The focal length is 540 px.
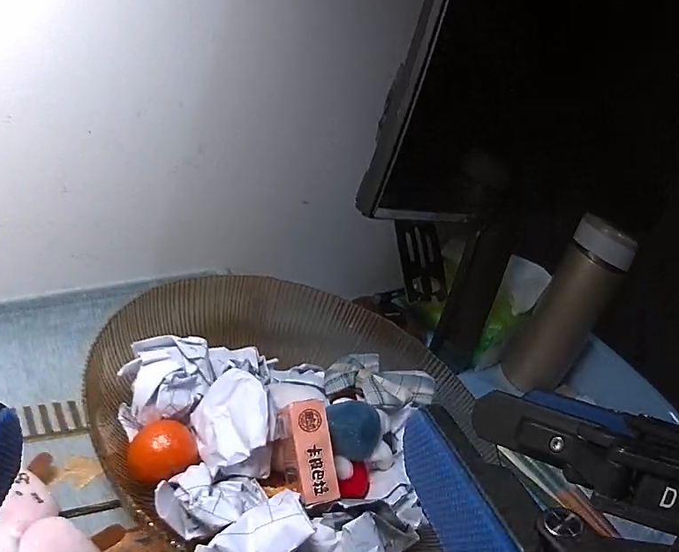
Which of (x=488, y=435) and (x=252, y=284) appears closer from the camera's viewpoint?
(x=488, y=435)

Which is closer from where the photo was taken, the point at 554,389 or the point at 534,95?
the point at 534,95

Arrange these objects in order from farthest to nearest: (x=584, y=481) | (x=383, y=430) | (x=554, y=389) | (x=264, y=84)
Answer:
1. (x=554, y=389)
2. (x=264, y=84)
3. (x=383, y=430)
4. (x=584, y=481)

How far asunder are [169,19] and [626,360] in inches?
22.45

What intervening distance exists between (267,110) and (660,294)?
0.46 metres

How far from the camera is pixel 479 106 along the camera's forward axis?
38.0 centimetres

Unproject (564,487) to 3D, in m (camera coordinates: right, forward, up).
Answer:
(0.207, 0.425, -0.180)

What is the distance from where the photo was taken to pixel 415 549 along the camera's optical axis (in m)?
0.30

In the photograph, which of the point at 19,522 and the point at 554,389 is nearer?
the point at 19,522

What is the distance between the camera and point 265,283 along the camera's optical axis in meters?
0.42

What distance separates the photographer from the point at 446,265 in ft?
1.94

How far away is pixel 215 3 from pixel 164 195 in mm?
148

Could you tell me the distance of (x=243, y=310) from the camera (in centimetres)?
41.9

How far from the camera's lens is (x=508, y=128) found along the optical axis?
412 millimetres

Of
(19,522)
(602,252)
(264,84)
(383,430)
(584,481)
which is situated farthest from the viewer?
(602,252)

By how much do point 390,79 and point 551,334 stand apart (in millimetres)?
304

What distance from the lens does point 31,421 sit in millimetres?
300

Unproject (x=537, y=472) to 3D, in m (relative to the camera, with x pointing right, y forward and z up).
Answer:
(0.182, 0.437, -0.169)

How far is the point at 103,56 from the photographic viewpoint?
0.30 meters

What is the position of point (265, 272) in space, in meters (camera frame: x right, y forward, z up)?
(-0.069, 0.503, 0.003)

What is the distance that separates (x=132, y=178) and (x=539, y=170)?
0.35 meters

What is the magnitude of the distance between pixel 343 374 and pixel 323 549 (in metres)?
0.14

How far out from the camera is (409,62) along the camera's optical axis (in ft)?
1.12
